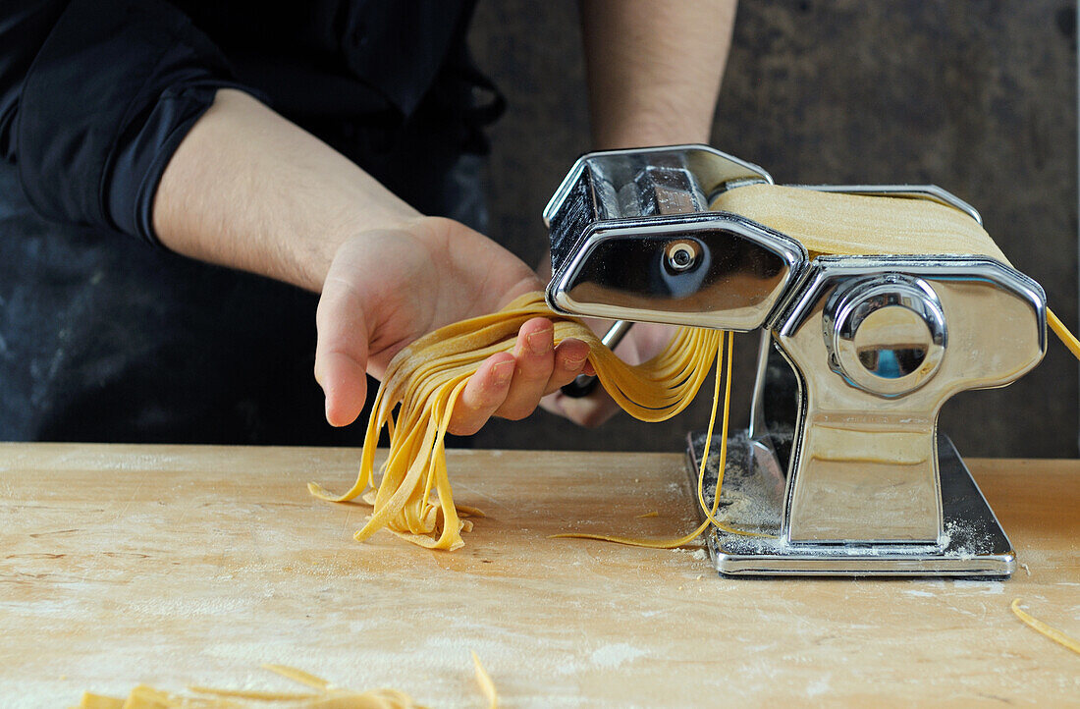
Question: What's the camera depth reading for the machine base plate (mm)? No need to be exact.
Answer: 606 mm

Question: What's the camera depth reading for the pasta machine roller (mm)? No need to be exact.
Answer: 593 mm

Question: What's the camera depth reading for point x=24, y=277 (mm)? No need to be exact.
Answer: 908 mm

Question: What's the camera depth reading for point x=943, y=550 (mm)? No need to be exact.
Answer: 610 mm

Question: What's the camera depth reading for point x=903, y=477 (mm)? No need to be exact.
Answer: 605 mm

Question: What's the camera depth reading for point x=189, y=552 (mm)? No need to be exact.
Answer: 625 mm

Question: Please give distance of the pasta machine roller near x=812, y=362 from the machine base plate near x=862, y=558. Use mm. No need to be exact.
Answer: 84 mm

